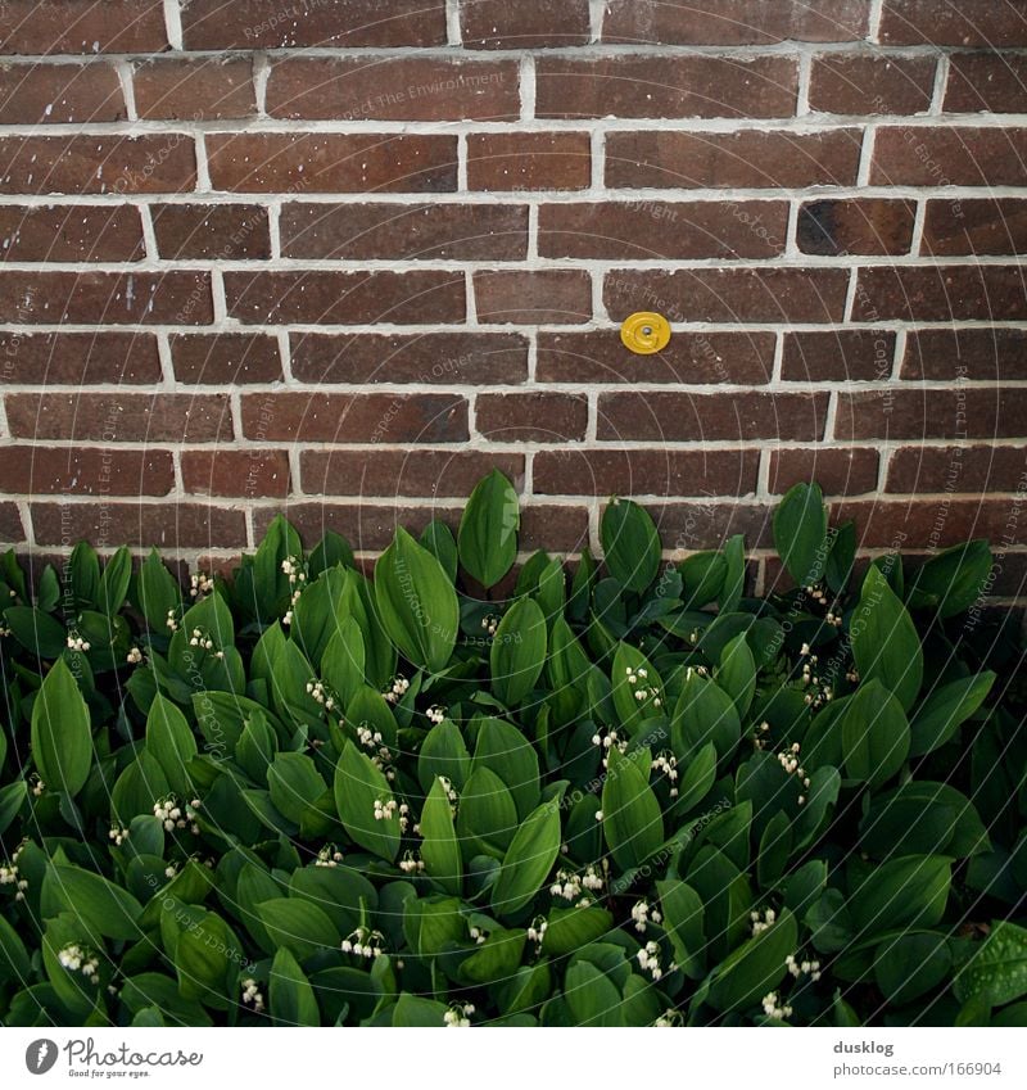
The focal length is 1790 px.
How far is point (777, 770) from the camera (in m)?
1.36
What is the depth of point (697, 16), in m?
1.41
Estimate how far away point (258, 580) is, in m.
1.55
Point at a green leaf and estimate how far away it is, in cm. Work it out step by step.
Position in the image: (886, 640)
Edges: (867, 569), (906, 710)
Span in the image = √((906 - 867)² + (710 - 569)²) = 146 px
Real span ≈ 11.7 cm
Distance = focal length × real span / span in the image = 1790 × 11.7 / 146 = 143.4 cm
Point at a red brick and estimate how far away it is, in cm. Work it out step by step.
Position in the image: (666, 87)
Edges: (535, 87), (797, 85)
Span in the image = √((797 - 535)² + (87 - 85)²) = 262 px
Real span ≈ 20.8 cm
Distance = focal length × real span / span in the image = 1790 × 20.8 / 262 = 142.1 cm
